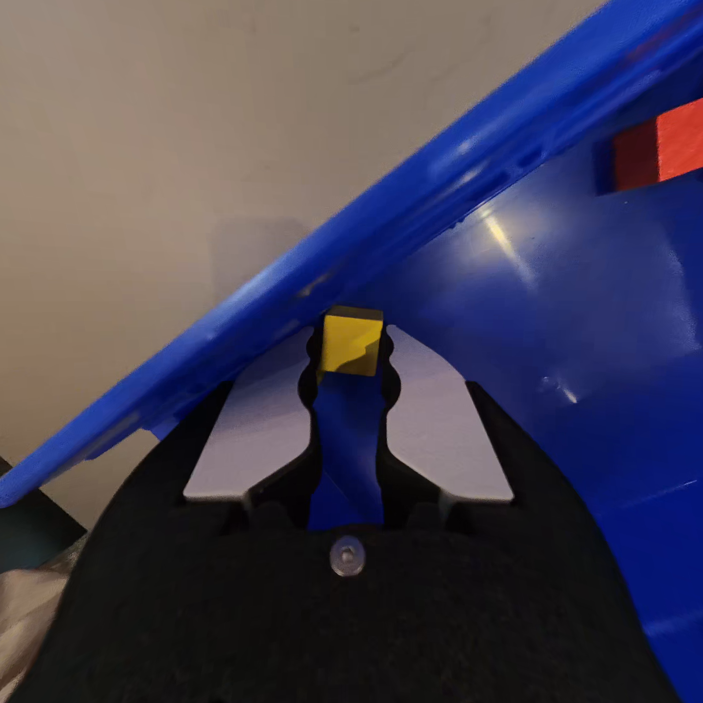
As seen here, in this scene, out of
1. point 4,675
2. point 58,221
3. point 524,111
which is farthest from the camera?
point 4,675

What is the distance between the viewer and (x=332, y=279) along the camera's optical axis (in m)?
0.06

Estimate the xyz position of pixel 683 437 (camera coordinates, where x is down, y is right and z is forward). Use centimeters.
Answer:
(4.4, 16.8, 15.0)

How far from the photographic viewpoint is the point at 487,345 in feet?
0.48

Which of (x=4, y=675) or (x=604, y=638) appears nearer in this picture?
(x=604, y=638)

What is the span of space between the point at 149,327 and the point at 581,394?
0.23 metres

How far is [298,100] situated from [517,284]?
0.12 metres

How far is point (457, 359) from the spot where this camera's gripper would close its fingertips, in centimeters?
5.6

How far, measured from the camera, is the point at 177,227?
0.466ft

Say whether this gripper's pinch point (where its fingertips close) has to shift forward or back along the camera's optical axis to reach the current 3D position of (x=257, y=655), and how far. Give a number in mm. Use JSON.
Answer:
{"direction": "back", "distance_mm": 104}

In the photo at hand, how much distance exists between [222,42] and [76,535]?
41.9 centimetres

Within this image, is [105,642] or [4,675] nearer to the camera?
[105,642]

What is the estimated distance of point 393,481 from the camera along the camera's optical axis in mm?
72

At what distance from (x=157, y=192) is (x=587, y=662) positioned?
19.4cm

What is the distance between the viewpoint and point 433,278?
138mm

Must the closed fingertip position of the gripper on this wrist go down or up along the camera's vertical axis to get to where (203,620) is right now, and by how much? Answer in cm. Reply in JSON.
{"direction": "down", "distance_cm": 4.8}

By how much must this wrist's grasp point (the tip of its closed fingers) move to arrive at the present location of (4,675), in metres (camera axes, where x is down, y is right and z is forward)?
(0.379, -0.395, 0.193)

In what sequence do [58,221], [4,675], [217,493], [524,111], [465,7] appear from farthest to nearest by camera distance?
[4,675]
[58,221]
[465,7]
[217,493]
[524,111]

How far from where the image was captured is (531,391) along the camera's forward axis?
0.15m

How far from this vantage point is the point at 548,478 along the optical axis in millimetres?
66

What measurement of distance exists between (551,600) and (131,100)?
0.681ft

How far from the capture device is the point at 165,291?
0.15 metres

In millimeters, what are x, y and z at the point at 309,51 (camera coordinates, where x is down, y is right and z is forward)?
(-117, -16, 115)

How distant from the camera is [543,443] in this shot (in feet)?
0.52

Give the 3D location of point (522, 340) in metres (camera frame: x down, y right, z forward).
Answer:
(-0.005, 0.083, 0.143)

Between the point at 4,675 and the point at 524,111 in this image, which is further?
the point at 4,675
